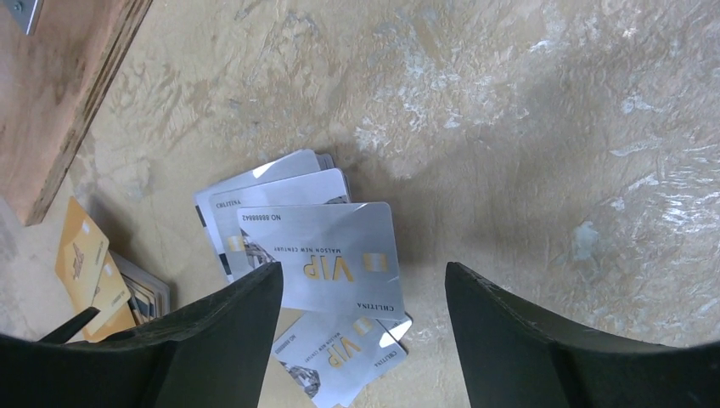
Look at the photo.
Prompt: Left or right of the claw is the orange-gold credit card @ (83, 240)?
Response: Left, that's it.

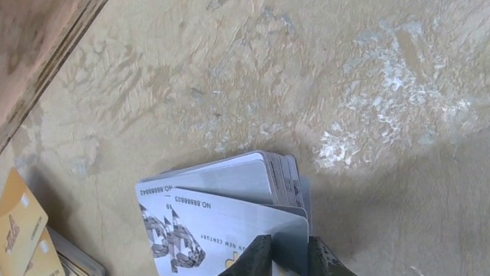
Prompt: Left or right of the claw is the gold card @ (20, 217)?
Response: Left, that's it.

